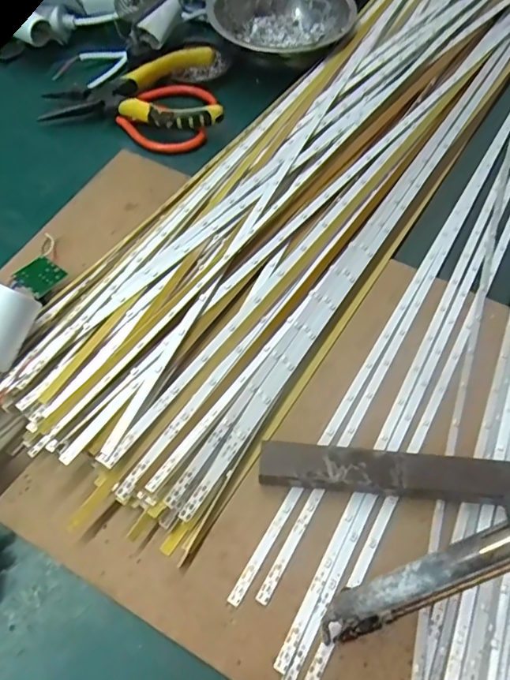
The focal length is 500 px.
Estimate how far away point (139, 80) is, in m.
0.413
